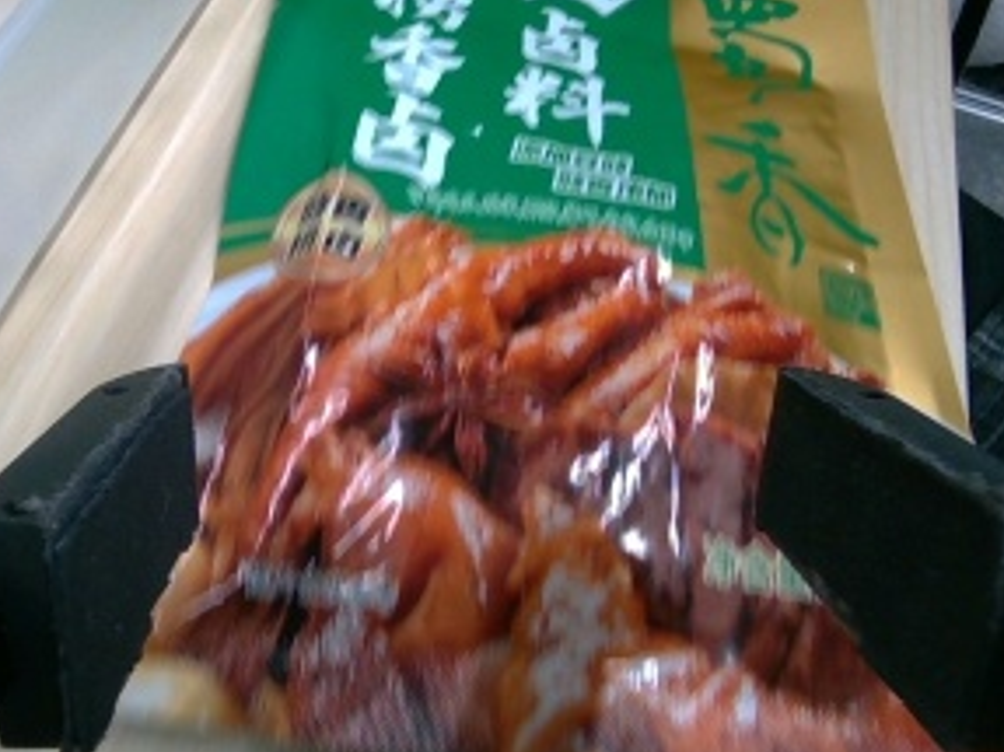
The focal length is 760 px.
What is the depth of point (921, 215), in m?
0.19
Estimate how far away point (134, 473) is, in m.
0.08
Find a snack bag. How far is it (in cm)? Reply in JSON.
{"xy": [568, 222], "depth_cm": 15.7}
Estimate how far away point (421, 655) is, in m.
0.12
